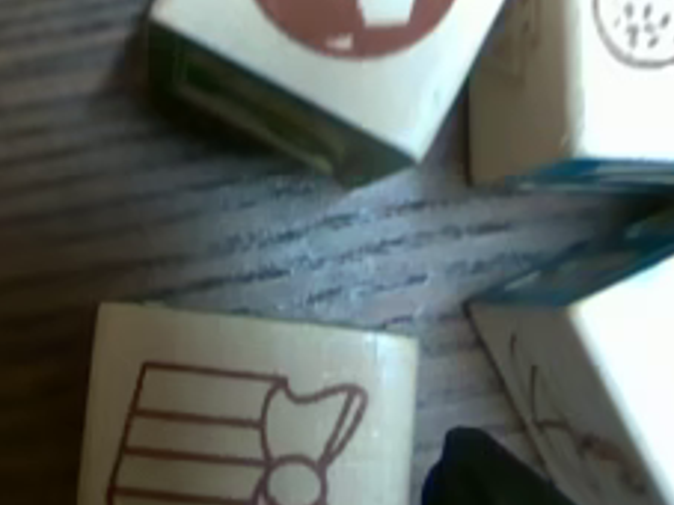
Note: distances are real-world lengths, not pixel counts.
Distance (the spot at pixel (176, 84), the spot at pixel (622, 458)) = 0.059 meters
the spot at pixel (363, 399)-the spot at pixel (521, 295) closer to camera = The spot at pixel (363, 399)
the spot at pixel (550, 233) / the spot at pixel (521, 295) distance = 0.017 meters
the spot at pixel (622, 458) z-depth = 0.099 meters
